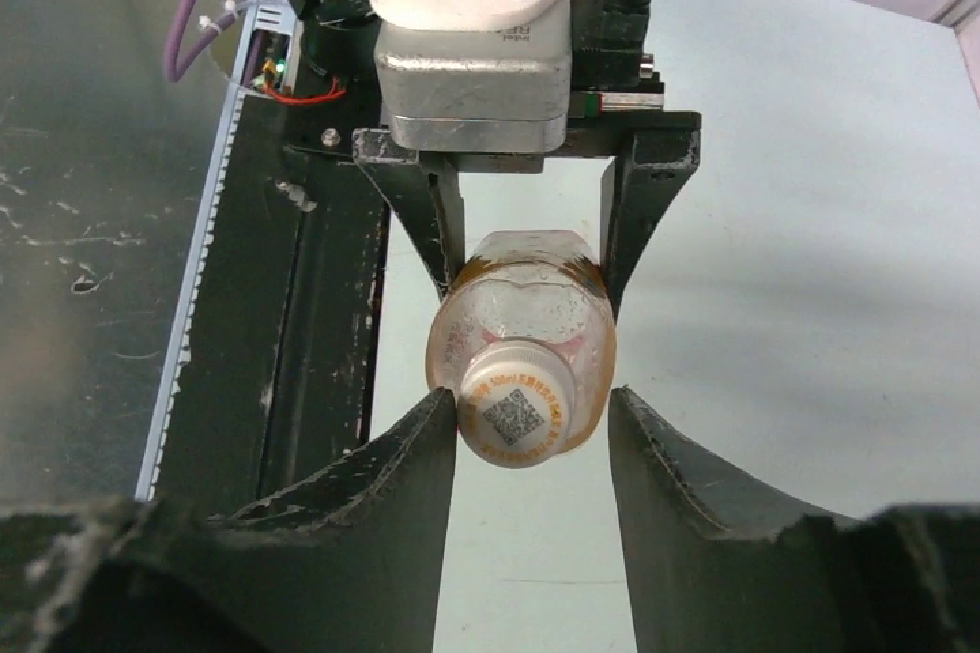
Question: remaining fingertip advance to the amber-filled bottle near <523, 343> in m?
Answer: About 0.013 metres, forward only.

Question: L/R offset to the white cap near <519, 387> from the tips in m?
Answer: I'd say 0.003 metres left.

Question: sideways offset the amber-filled bottle near <523, 343> vs gripper
(in m)
Answer: Should be 0.002 metres left.

